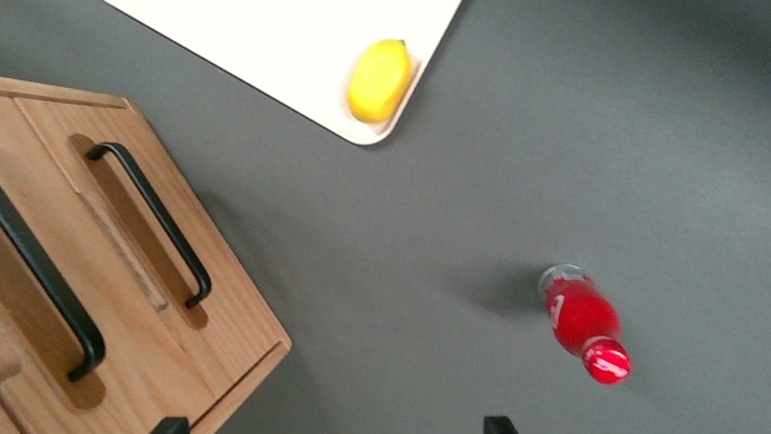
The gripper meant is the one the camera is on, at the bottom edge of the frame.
[request] How far ahead, along the approach direction, is the black handle at (x=32, y=254) from the gripper fingers?
[reply] approx. 154 millimetres
[request] Is the black handle at (x=32, y=254) on the left or right of the gripper as seen in the photo?
[reply] left
